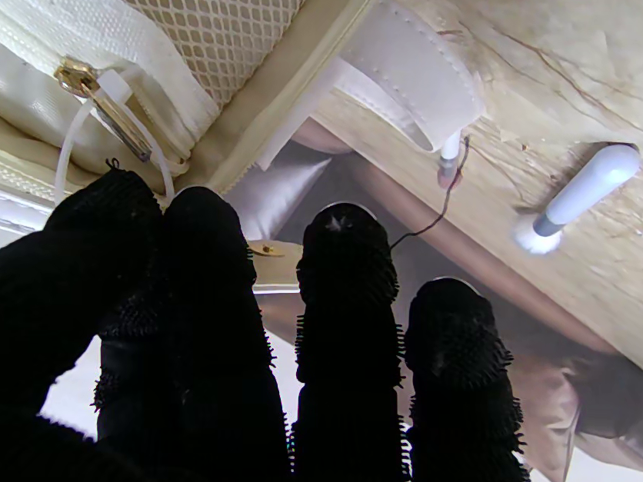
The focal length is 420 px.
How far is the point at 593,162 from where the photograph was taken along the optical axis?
0.183 metres

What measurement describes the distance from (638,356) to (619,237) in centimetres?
33.8

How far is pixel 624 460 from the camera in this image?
564 mm

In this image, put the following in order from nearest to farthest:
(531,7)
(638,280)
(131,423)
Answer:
(131,423) → (531,7) → (638,280)

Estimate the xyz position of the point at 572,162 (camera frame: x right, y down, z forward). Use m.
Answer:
(0.110, -0.035, 0.208)

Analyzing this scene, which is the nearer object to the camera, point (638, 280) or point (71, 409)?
point (638, 280)

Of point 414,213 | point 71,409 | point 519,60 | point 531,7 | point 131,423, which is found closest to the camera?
point 131,423

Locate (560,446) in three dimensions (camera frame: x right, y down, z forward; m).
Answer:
(0.283, 0.247, 0.546)

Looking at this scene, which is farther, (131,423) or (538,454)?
(538,454)

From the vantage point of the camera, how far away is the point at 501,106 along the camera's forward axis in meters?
0.197

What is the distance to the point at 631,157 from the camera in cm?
17.4

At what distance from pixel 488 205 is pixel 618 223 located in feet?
0.410

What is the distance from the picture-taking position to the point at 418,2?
0.163 metres

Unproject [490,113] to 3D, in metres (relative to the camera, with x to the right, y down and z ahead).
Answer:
(0.076, -0.058, 0.208)

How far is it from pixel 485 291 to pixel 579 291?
11.3 centimetres

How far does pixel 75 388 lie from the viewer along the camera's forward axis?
16.11 inches

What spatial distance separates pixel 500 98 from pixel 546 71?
0.032 meters

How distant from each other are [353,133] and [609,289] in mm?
247

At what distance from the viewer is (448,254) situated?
20.30 inches

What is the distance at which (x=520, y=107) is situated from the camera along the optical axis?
7.40 inches

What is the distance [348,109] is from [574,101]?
0.728 ft

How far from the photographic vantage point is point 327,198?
0.486 m

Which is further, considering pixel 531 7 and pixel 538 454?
pixel 538 454
